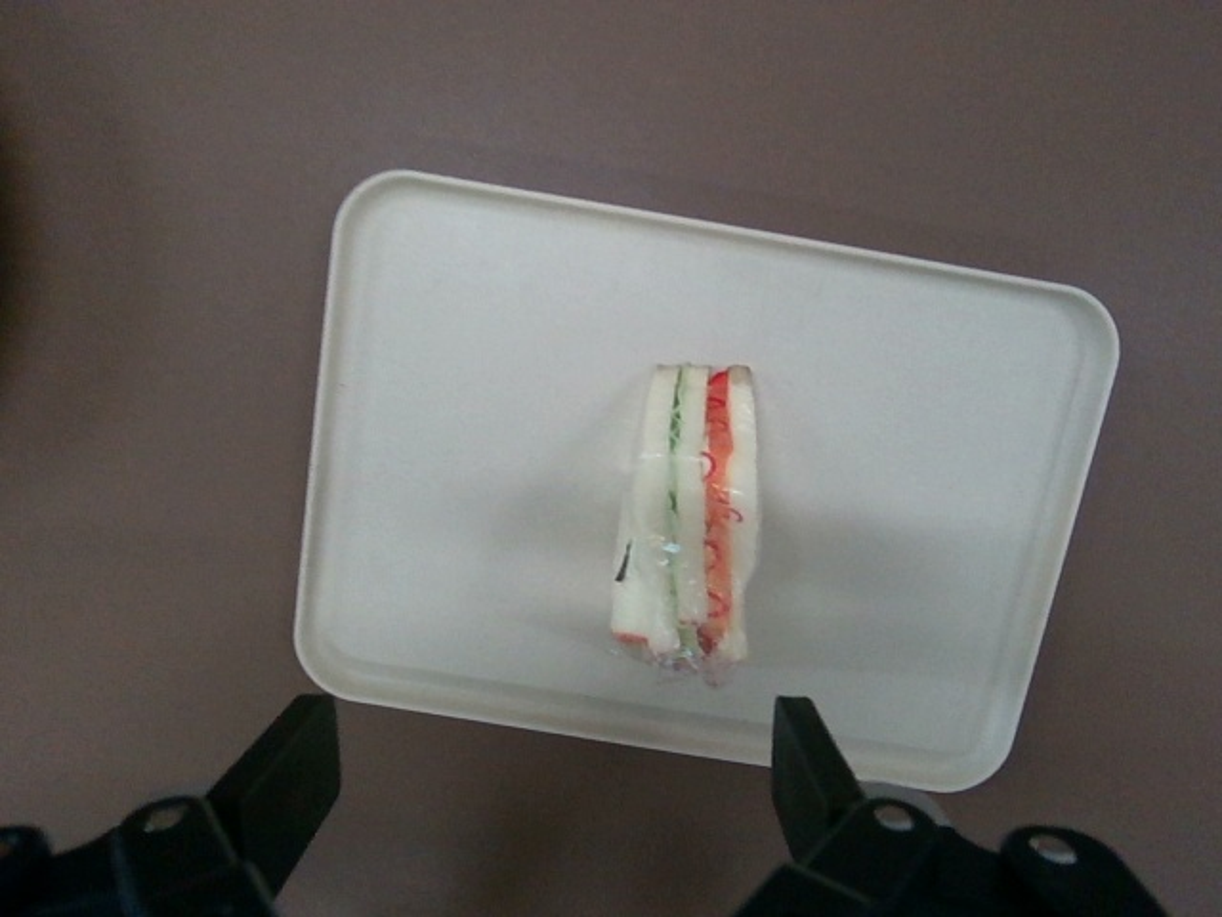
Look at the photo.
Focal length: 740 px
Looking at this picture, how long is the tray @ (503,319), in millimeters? ~382 mm.
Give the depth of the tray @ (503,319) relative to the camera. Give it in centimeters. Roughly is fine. ~36 cm.
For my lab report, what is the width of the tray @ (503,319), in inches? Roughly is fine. ~11 in.
